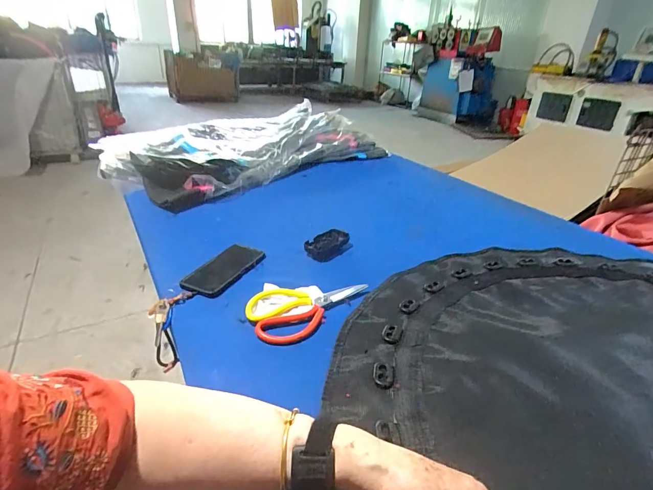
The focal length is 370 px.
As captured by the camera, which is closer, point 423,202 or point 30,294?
point 423,202

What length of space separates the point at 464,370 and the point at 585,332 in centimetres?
22.8

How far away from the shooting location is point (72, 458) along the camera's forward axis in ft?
0.841

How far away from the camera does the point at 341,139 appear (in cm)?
148.9

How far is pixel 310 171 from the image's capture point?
4.186ft

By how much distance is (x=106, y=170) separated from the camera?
1.042 m

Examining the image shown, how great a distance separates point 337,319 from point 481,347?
21.6cm

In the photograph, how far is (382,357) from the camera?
1.678 feet

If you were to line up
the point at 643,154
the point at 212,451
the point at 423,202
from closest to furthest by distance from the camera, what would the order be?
the point at 212,451, the point at 423,202, the point at 643,154

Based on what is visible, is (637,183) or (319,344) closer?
(319,344)

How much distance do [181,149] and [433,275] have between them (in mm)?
901

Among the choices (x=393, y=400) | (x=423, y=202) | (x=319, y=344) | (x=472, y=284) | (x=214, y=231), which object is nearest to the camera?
(x=393, y=400)

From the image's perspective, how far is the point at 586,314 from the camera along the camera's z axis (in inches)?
24.26

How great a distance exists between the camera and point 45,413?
0.826ft

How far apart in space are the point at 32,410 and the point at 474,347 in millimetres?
503

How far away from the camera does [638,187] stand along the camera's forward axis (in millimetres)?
1319

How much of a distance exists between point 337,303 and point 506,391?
27.5 centimetres

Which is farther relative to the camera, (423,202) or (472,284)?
(423,202)

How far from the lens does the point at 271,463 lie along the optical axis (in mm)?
298

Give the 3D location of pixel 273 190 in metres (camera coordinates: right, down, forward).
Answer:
(-0.177, -0.181, 1.227)

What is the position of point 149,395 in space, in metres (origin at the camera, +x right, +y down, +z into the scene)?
(-0.158, 0.134, 0.331)

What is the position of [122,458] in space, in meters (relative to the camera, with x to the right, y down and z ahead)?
(-0.163, 0.170, 0.295)

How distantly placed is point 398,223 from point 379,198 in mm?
121
